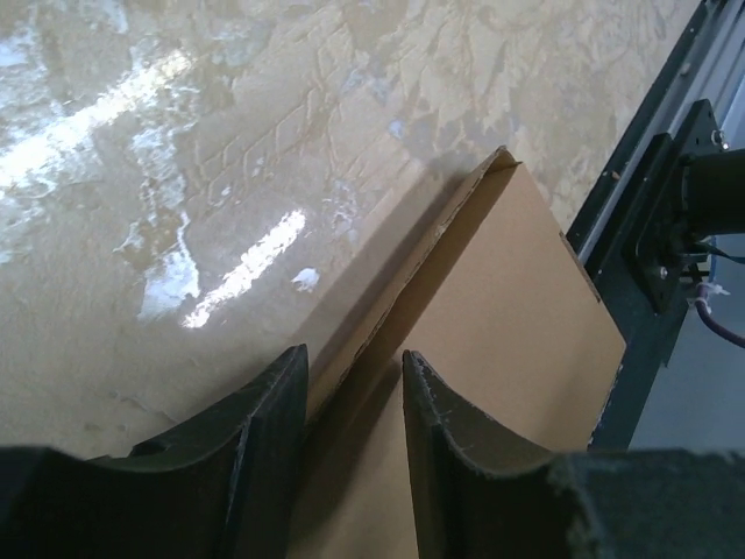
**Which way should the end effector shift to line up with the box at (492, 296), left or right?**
right

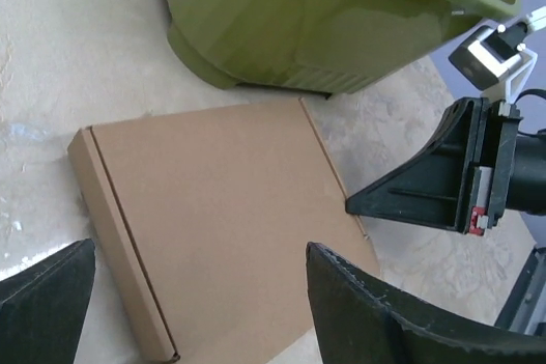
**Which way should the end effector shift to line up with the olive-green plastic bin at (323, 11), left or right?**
right

